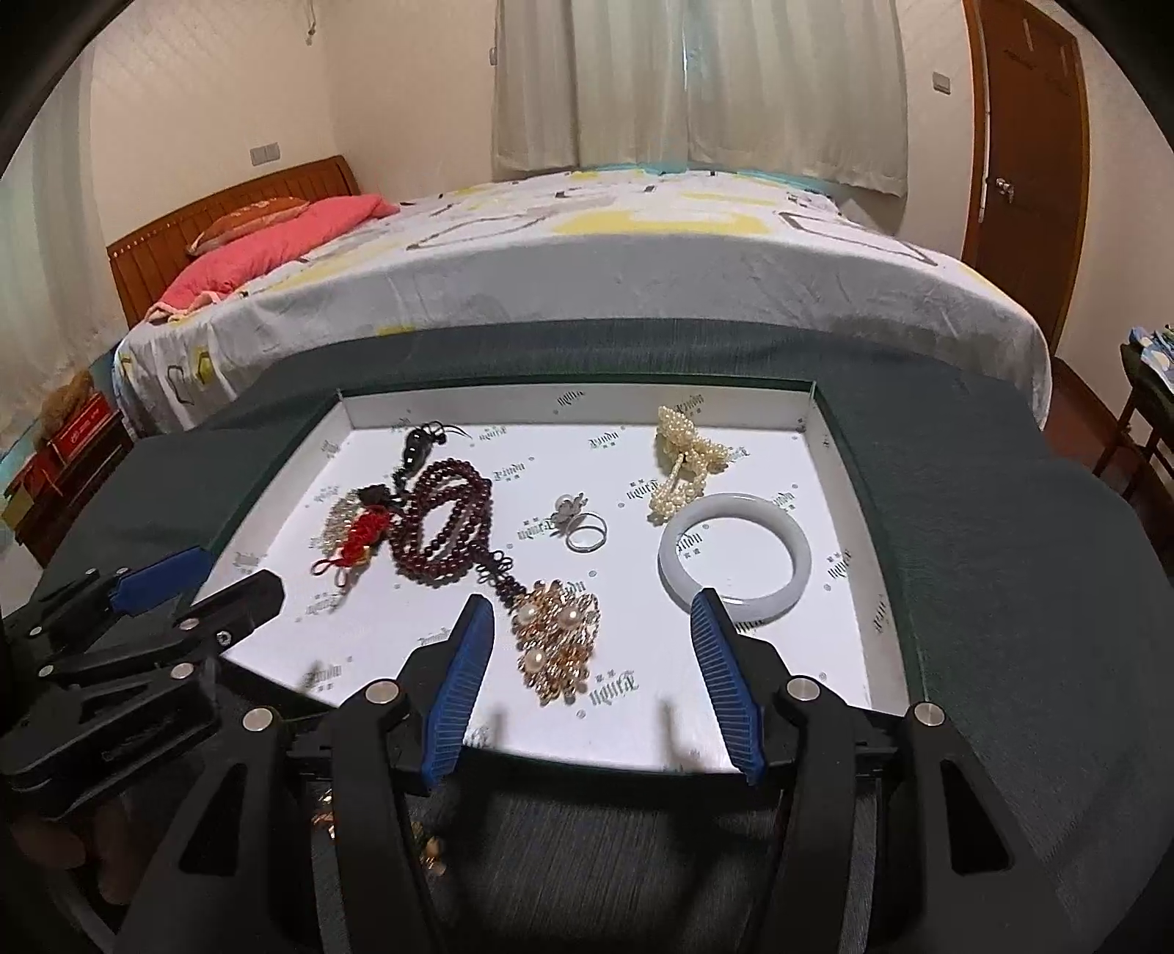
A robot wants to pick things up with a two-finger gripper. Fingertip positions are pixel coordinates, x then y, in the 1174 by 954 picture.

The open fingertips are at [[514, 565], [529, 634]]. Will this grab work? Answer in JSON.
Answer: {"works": false, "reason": "misses"}

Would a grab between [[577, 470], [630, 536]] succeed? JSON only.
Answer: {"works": false, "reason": "misses"}

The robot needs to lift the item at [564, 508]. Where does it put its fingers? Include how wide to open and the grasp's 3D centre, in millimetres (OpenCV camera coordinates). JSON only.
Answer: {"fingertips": [[534, 524], [608, 505]], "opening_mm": 38, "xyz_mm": [-11, 11, 223]}

